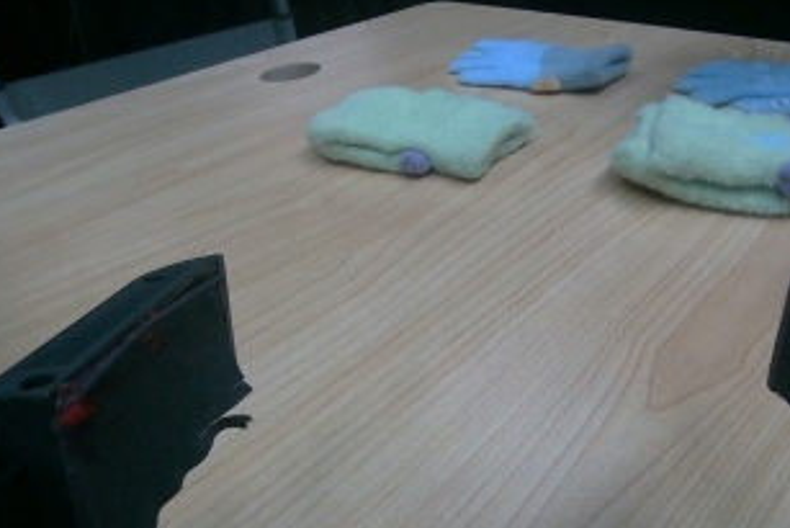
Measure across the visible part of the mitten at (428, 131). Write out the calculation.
True span ~ 11.4 cm
Endpoints: (312, 121), (525, 141)
Span in the image = sqrt((525 - 312)**2 + (141 - 121)**2) = 214 px
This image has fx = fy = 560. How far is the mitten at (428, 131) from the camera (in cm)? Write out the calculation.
Distance from the camera = focal length * true span / span in the image = 560 * 11.4 / 214 = 29.8 cm
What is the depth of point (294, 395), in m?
0.171
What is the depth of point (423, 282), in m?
0.213
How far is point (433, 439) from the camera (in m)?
0.154
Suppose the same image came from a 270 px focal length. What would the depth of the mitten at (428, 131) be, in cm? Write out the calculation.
Distance from the camera = focal length * true span / span in the image = 270 * 11.4 / 214 = 14.4 cm
